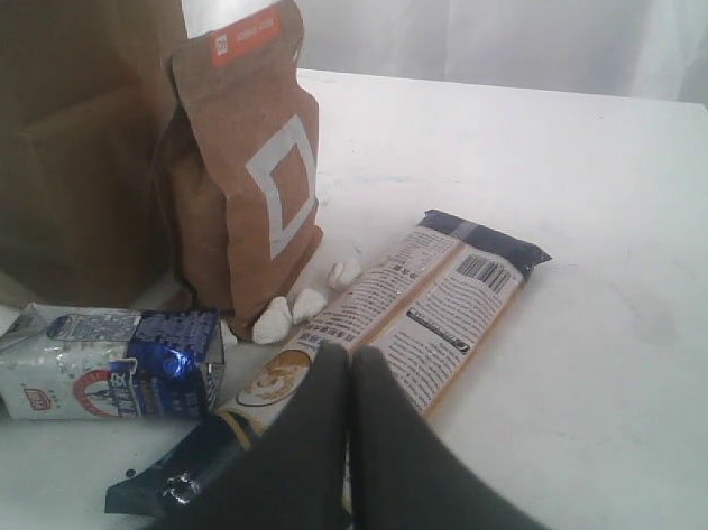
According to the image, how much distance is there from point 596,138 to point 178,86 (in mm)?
498

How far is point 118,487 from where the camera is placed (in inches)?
10.02

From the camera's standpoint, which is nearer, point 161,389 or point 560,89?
point 161,389

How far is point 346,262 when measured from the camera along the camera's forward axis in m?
0.398

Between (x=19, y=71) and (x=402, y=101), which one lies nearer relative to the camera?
(x=19, y=71)

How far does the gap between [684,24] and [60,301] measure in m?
0.781

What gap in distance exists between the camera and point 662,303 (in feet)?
1.294

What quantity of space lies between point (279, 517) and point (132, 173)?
321mm

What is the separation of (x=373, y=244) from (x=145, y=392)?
21.2 centimetres

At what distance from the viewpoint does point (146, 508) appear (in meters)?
0.251

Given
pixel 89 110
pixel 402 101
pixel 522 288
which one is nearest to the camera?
pixel 89 110

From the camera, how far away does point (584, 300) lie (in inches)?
15.51

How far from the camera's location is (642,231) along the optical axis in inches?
18.24

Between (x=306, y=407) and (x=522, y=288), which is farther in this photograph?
(x=522, y=288)

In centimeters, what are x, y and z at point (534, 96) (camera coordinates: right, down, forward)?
(22.6, -21.1, 68.8)

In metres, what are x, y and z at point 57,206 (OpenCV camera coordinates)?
(-0.163, -0.032, 0.306)

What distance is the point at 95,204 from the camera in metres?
0.327

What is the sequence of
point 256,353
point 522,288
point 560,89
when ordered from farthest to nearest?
point 560,89
point 522,288
point 256,353

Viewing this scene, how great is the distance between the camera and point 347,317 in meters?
0.330

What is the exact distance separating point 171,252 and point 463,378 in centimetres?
18.9

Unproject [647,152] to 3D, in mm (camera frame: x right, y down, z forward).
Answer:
(304, -117, 575)

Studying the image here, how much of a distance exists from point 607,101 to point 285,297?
1.703 ft

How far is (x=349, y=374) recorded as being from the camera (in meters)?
0.102
